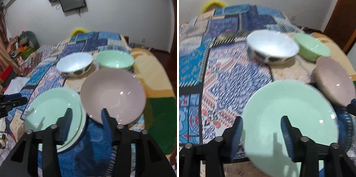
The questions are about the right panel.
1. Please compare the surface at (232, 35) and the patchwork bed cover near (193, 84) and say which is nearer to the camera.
the patchwork bed cover near (193, 84)
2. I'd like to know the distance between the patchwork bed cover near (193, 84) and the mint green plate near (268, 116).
0.191 m
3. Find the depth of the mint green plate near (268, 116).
0.183 m
